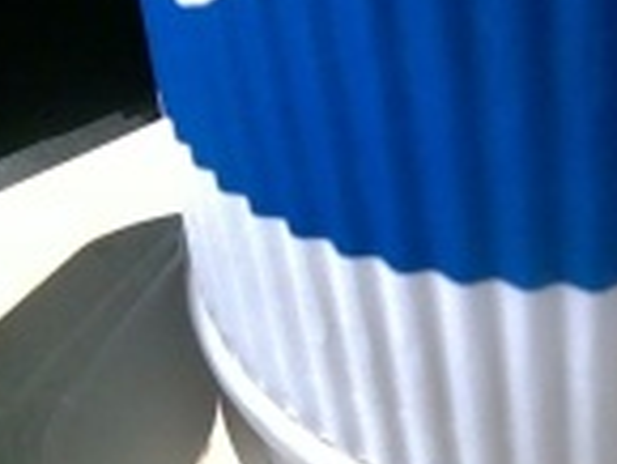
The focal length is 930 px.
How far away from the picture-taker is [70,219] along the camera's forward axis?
54.8cm

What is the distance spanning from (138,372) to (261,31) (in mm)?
38

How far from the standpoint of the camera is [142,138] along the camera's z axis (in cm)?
59.4

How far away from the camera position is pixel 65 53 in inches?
34.30

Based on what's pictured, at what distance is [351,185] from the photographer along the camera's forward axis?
0.05 meters

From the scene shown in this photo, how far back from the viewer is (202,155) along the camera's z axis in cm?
6.0

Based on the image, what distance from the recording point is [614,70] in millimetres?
41

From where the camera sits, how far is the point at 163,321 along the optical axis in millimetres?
82

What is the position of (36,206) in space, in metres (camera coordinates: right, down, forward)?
(-0.149, -0.015, 0.563)

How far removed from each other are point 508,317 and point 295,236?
14 millimetres

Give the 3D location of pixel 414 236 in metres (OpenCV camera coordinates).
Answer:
(0.006, 0.000, 0.050)

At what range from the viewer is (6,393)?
0.226ft

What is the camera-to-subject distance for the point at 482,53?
4.3cm

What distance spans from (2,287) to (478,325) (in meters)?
0.49

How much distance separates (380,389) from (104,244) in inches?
1.56

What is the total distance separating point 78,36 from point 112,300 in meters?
0.83

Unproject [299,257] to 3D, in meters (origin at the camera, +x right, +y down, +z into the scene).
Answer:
(0.000, 0.001, 0.056)
